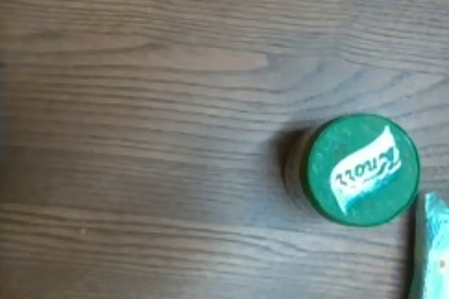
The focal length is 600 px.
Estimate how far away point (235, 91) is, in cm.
42.6
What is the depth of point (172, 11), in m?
0.43
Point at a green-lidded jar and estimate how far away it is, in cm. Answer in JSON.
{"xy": [351, 165], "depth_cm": 33.6}
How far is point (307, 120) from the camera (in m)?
0.43
